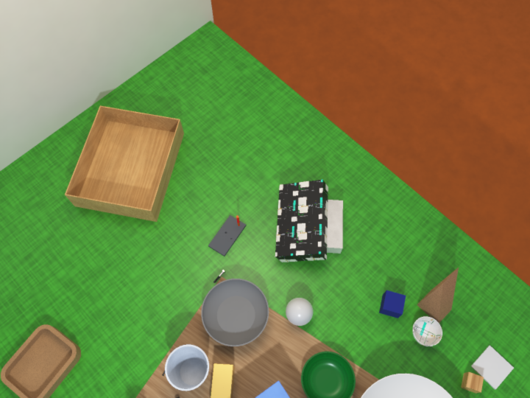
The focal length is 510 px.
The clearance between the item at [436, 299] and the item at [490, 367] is 0.099 m.
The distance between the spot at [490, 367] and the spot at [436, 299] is 0.192 m.
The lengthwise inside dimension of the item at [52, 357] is 0.116 m.
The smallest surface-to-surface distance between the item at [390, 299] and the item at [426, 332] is 0.030 m.
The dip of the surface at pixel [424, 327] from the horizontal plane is 0 degrees.
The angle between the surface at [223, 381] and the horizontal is 0 degrees.
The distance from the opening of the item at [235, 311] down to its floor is 0.034 m.
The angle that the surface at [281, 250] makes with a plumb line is 67 degrees.
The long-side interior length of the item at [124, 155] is 0.235 m.
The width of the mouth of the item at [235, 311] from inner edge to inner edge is 0.134 m.
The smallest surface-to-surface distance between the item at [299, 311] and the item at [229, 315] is 0.036 m.
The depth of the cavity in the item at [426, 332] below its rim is 0.021 m.
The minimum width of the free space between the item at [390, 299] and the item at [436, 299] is 0.034 m.
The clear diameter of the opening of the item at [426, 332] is 0.057 m.
